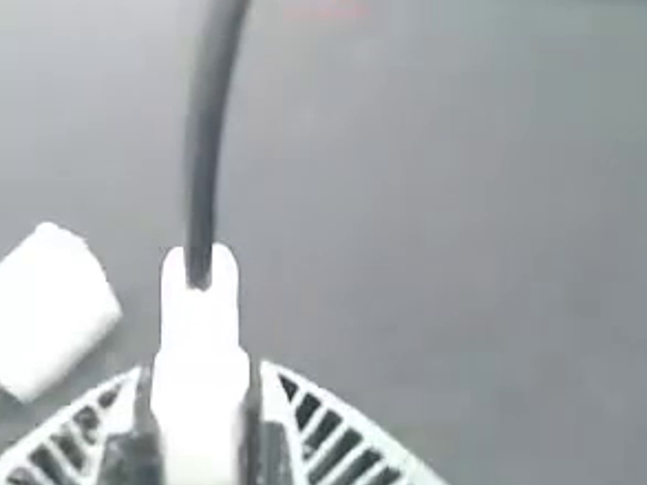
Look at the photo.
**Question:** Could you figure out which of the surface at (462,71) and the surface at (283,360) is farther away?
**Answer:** The surface at (462,71)

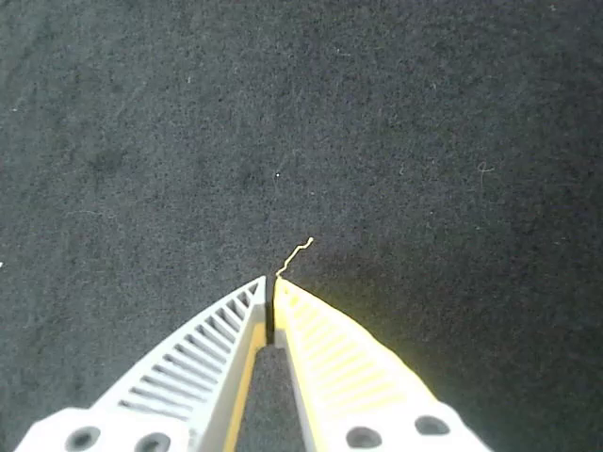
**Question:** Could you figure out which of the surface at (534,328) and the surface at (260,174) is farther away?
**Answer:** The surface at (260,174)

